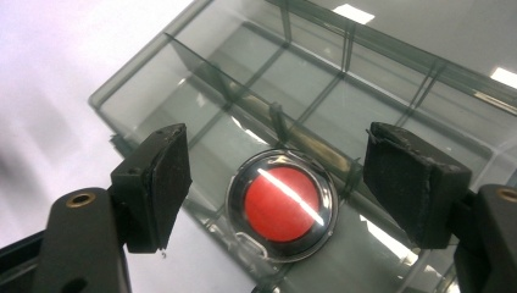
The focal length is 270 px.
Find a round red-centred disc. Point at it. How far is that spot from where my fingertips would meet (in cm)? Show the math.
Where the fingertips would meet: at (279, 161), depth ~ 11.2 cm
Round red-centred disc: at (282, 188), depth ~ 14.6 cm
Forward = object depth - fingertip depth = 14.6 - 11.2 = 3.4 cm
Right of the fingertips ~ 0.5 cm
Down from the fingertips ~ 1.7 cm
Distance = sqrt(forward**2 + right**2 + down**2) = sqrt(3.4**2 + 0.5**2 + 1.7**2) = 3.8 cm
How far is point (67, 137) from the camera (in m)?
0.209
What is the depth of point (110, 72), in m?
0.229
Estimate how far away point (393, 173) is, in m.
0.082
